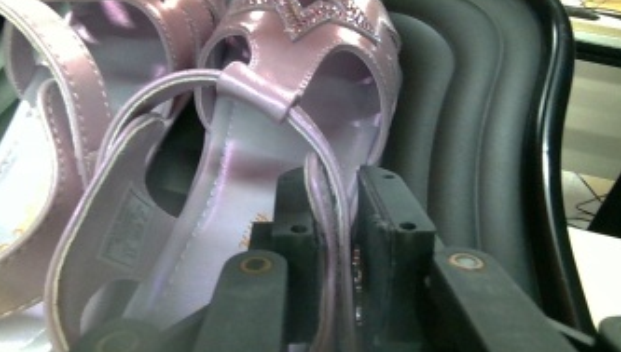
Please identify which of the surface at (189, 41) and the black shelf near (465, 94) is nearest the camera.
surface at (189, 41)
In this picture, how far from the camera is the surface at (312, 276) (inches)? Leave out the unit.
3.1
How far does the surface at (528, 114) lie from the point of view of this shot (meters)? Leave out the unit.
0.167
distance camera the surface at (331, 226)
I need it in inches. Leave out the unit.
3.5
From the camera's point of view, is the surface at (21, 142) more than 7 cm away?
Yes
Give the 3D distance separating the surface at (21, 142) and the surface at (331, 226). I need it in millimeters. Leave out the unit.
118
